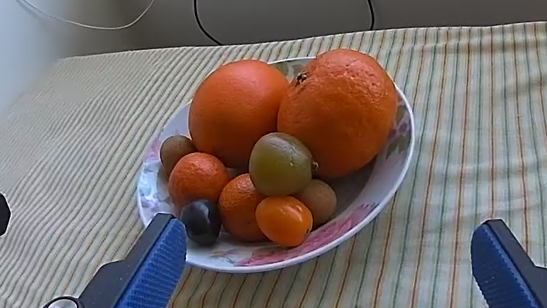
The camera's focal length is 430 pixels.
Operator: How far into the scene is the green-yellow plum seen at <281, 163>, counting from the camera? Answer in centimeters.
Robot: 21.0
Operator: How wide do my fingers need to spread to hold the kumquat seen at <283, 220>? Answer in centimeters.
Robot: 2.9
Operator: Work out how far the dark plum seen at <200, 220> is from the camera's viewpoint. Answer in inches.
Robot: 8.5
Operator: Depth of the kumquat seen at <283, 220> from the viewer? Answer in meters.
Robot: 0.205
